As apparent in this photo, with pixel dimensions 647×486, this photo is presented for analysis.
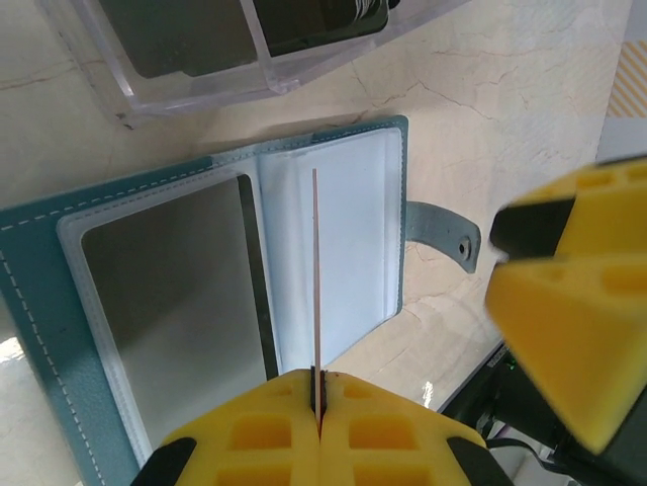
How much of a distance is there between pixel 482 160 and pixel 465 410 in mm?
218

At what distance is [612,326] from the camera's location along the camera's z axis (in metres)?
0.072

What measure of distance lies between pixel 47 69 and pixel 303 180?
0.078 m

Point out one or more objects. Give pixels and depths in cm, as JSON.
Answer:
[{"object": "open card holder", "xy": [41, 294], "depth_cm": 8.9}]

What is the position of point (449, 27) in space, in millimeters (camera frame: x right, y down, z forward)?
(64, -106, 193)

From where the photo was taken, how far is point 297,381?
3.25 inches

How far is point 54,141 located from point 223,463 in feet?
0.268

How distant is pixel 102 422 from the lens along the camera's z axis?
4.27 inches

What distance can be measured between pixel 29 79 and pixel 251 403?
0.275ft

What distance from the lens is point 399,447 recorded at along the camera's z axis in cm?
7.0

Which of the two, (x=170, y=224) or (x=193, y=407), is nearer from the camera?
(x=170, y=224)

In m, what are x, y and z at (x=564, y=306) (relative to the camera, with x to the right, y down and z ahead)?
(0.051, 0.013, 0.081)

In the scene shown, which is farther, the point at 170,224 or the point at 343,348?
the point at 343,348

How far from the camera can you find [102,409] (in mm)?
107

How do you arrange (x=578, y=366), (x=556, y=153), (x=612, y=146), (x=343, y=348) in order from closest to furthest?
(x=578, y=366), (x=343, y=348), (x=556, y=153), (x=612, y=146)

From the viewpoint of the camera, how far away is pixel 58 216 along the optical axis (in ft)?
0.287

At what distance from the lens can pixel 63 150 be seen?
9.4cm

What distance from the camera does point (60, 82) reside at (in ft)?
0.295
